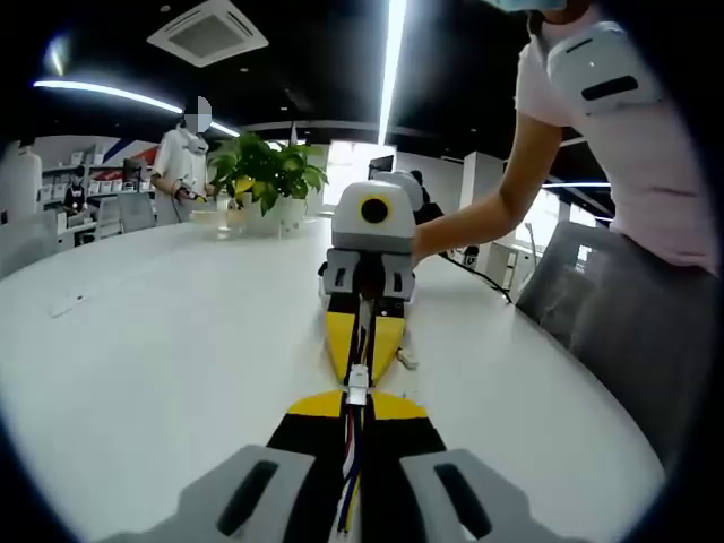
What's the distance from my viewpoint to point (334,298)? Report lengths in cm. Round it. ~18 cm
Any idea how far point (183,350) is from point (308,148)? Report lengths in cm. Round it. ~65 cm
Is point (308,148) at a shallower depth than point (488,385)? no
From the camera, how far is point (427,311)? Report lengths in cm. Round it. ~27 cm
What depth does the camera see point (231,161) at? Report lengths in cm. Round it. ~54 cm
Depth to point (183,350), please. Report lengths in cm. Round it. ~14 cm
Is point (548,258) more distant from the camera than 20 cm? yes
